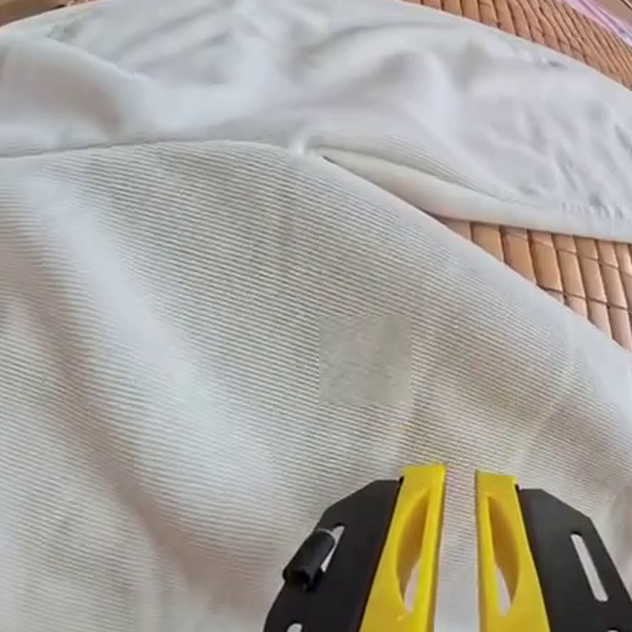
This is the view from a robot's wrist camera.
<question>Is the surface at (575, 168) less than 70 centimetres out from the lens?</question>
<answer>yes</answer>
<question>camera to the surface at (562, 253) distance pls
Don't use digits.</question>
<answer>twenty-eight centimetres</answer>
<question>What's the camera depth reading for the surface at (538, 549)? Don't use digits.</question>
<answer>seven centimetres</answer>
<question>Distance, the surface at (538, 549) to the surface at (499, 176)? Don't use digits.</question>
<answer>twenty-eight centimetres</answer>
<question>i need the depth for the surface at (603, 159)
Don't use digits.</question>
<answer>thirty-five centimetres</answer>
<question>What's the distance to the surface at (499, 176) from the camera position? Don't use digits.</question>
<answer>twenty-nine centimetres</answer>
<question>Could you work out the distance between the surface at (603, 159) and the surface at (525, 170)? Don't use digits.</question>
<answer>thirteen centimetres</answer>
